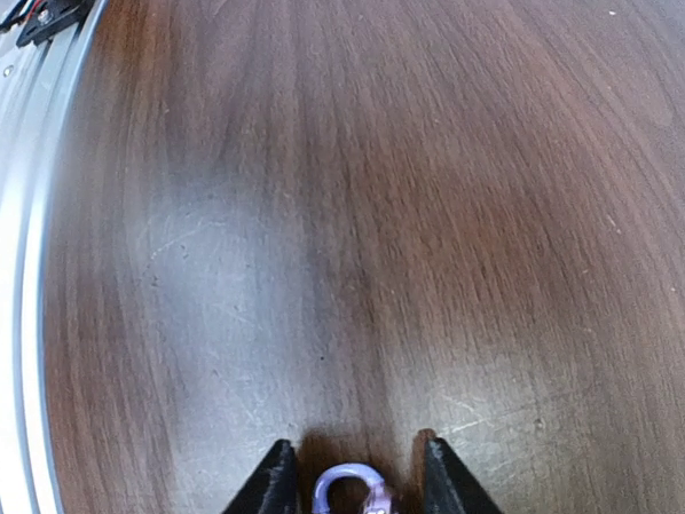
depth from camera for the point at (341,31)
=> 14.8 cm.
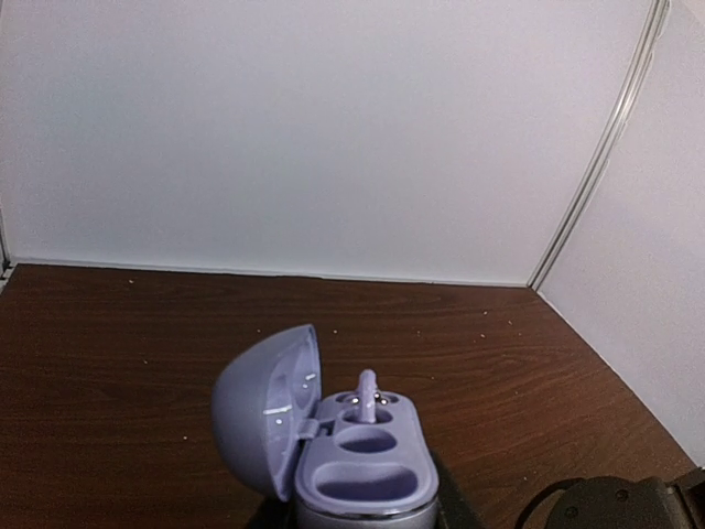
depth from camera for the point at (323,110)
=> 51.1 cm.
